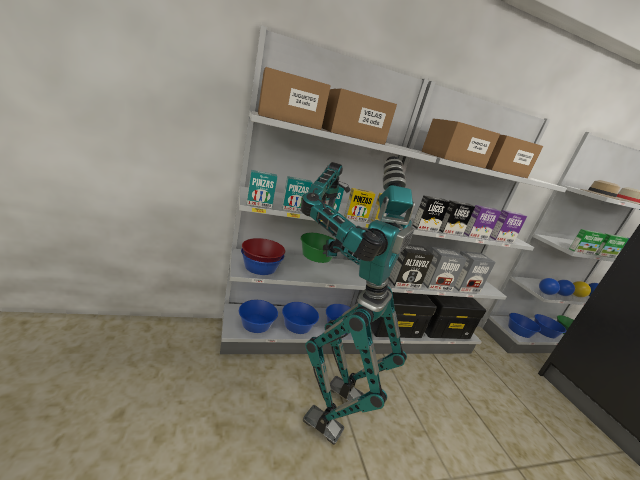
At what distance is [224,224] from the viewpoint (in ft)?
6.320

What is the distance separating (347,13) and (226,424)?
2218 mm

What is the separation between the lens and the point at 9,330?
173.0cm

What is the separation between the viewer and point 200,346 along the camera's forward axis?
6.371 ft

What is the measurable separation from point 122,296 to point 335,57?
196.9 centimetres

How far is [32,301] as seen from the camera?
1.853 m

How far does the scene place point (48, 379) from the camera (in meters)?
1.528

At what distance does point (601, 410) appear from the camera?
2.088m

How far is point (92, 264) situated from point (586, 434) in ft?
11.070

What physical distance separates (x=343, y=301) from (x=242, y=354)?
0.859 meters

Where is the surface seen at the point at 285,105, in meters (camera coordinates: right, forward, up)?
(-0.158, 1.381, 0.616)

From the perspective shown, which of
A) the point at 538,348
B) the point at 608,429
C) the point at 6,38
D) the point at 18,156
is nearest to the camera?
the point at 6,38

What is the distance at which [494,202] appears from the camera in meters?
2.331

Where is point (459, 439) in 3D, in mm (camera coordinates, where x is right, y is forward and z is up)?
(813, 1757, -1162)

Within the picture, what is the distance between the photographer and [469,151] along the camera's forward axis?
5.583ft

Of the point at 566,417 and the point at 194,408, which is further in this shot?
the point at 566,417

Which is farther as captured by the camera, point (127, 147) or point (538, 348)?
point (538, 348)

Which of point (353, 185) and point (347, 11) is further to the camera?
point (353, 185)

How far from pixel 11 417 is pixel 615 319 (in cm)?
345.7

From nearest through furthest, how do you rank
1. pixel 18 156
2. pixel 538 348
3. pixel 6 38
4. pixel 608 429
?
1. pixel 6 38
2. pixel 18 156
3. pixel 608 429
4. pixel 538 348

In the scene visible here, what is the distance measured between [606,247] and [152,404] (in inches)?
128.44

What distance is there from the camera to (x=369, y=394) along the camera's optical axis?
55.87 inches

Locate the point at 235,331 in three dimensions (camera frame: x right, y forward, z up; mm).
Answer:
(-535, 1911, -579)
